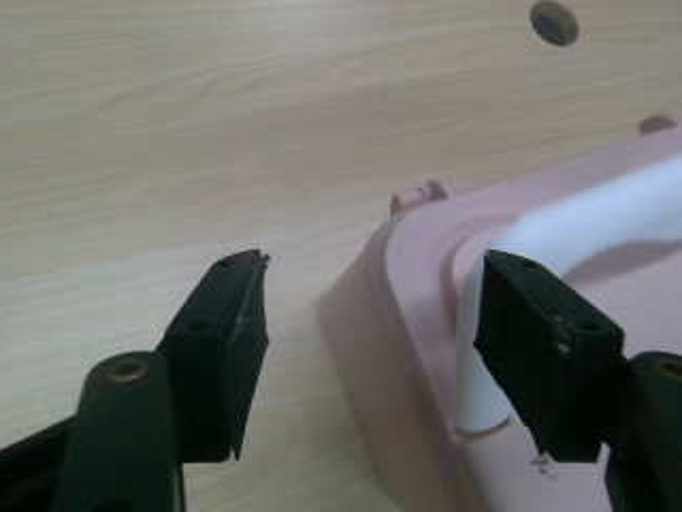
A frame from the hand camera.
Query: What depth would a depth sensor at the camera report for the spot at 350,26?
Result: Approximately 14.5 inches.
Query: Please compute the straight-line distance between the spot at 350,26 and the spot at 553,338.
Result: Approximately 13.9 inches.
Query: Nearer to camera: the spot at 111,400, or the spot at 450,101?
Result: The spot at 111,400.
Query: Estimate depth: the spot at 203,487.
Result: Approximately 10.4 inches.
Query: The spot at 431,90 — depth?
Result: Approximately 14.6 inches.
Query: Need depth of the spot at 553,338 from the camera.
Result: Approximately 2.9 inches.
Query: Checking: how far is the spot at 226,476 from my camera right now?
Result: Approximately 10.6 inches.
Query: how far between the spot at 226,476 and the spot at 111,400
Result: Approximately 9.4 inches.
